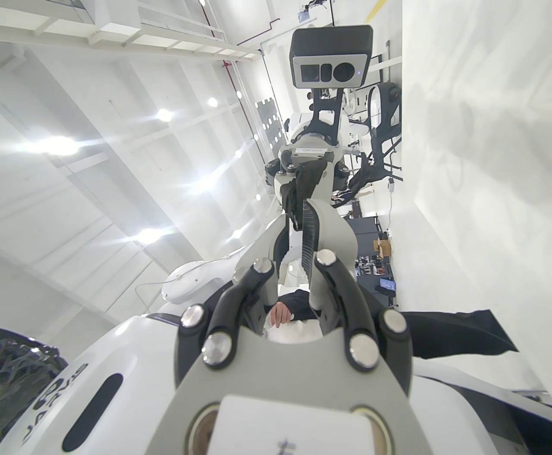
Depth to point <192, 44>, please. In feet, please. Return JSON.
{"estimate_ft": 14.5}
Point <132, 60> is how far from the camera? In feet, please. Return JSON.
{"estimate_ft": 12.3}
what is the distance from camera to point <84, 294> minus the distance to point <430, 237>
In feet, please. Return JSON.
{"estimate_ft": 4.0}
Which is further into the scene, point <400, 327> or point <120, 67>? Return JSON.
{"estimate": "point <120, 67>"}
